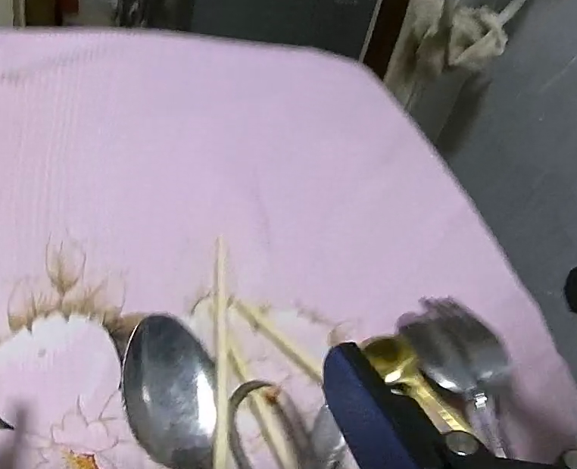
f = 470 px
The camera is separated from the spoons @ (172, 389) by 154 mm.
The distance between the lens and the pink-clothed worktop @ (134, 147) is 242 mm.
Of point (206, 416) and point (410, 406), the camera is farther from point (206, 416).
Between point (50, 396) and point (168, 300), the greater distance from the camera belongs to point (168, 300).
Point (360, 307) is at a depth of 218 mm.
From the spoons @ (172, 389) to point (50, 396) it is 43 mm.
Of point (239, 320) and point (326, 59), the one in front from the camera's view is point (239, 320).
